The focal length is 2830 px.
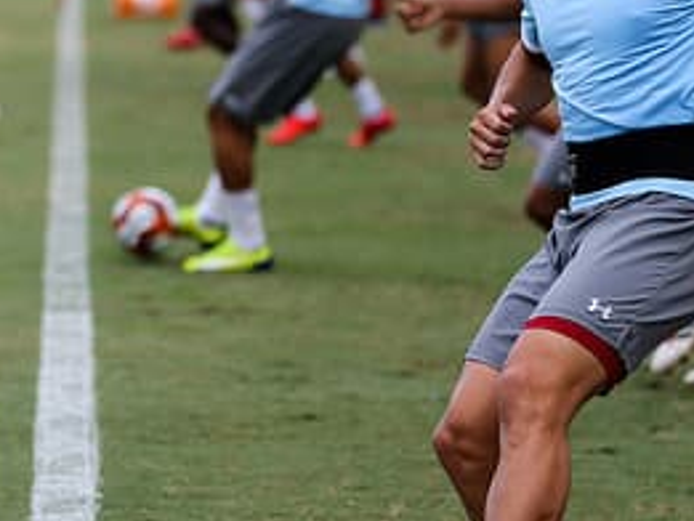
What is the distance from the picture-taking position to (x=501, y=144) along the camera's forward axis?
5.94 metres

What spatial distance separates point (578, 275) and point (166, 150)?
11603 mm

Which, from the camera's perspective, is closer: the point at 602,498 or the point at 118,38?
the point at 602,498

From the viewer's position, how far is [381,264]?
12.9m

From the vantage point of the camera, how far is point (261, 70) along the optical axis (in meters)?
12.7

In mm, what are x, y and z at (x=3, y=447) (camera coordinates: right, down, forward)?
(-1029, 563, 8469)

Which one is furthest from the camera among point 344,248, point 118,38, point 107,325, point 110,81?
point 118,38

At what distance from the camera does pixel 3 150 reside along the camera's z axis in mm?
17075

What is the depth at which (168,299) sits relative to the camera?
11752 mm

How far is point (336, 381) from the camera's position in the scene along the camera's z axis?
9956 millimetres

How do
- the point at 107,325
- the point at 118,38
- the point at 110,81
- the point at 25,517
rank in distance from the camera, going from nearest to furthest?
the point at 25,517
the point at 107,325
the point at 110,81
the point at 118,38

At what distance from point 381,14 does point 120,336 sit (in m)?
16.5

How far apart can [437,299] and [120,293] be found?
1.33 meters

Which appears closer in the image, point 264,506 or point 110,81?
point 264,506

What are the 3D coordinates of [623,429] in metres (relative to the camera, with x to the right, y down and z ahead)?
(0.90, 0.55, 9.27)

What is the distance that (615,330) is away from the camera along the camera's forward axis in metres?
5.61

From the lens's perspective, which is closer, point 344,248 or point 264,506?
point 264,506

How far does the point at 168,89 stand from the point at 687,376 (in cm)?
1152

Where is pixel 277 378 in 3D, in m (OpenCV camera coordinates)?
(-0.24, 0.42, 9.97)

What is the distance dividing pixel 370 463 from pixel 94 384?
4.92 ft

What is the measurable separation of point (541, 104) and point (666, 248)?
26.3 inches

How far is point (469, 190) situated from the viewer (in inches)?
620

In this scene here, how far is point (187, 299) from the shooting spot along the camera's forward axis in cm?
1178
